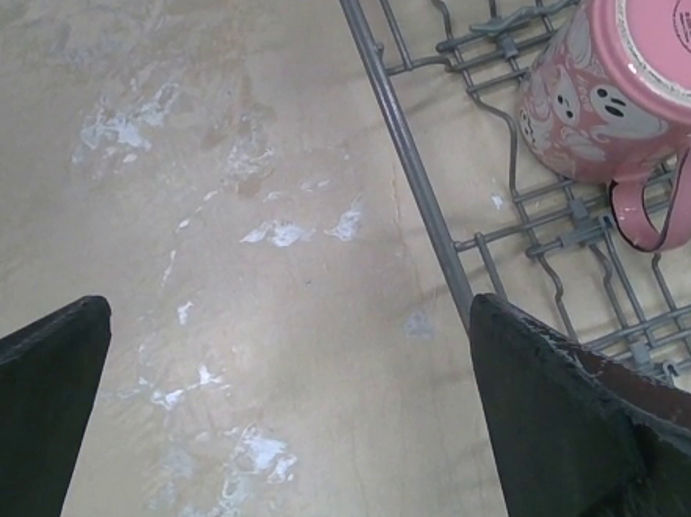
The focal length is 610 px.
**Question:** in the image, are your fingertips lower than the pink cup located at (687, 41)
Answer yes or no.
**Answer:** Yes.

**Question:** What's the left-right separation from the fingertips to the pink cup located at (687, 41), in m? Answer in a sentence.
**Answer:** Measured left/right from the fingertips, the pink cup located at (687, 41) sits 0.153 meters to the right.

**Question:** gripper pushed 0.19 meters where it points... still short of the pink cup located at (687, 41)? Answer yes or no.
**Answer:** No

